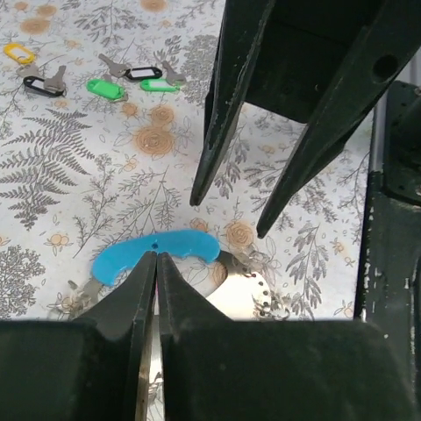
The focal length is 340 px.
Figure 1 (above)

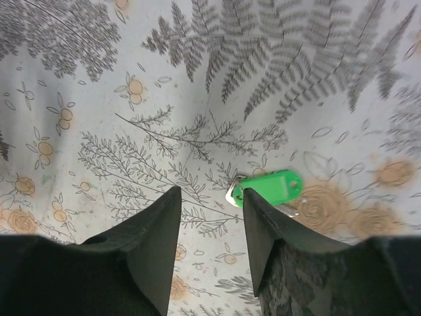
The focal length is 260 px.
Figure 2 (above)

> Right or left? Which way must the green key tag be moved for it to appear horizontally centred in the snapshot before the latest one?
Right
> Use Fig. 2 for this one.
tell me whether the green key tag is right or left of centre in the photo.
Right
